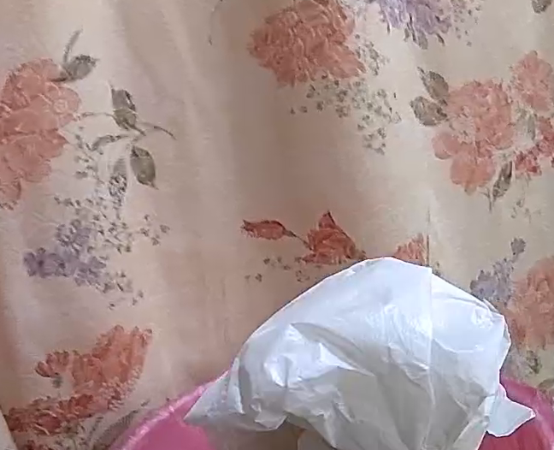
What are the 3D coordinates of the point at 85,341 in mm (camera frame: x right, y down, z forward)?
(-133, 73, 339)

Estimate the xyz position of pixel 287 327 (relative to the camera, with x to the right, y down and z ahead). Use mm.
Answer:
(2, 21, 106)

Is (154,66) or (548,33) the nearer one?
(154,66)

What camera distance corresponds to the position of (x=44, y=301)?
32.5cm

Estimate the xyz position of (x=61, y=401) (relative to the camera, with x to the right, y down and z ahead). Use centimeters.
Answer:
(-15.5, 11.3, 33.3)

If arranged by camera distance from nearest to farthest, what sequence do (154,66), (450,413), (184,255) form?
(450,413) < (154,66) < (184,255)

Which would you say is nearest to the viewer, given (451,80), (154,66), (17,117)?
(17,117)

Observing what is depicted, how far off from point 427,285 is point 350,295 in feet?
0.05

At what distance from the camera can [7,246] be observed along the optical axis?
0.31 meters

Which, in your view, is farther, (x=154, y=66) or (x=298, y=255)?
(x=298, y=255)

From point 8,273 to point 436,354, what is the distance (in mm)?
304

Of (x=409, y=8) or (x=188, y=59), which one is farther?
(x=409, y=8)

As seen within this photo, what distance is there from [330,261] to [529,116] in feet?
0.89

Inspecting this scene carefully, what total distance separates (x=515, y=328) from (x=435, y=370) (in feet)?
1.67

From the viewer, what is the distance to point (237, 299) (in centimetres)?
42.3

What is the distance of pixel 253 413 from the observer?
0.324 feet

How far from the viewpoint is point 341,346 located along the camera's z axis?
0.324 feet

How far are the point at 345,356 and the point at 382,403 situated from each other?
0.038ft

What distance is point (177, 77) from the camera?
14.83 inches

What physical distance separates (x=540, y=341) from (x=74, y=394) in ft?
1.65

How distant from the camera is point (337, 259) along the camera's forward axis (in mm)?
412

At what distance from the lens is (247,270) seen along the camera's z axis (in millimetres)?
424

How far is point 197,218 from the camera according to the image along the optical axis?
15.83 inches
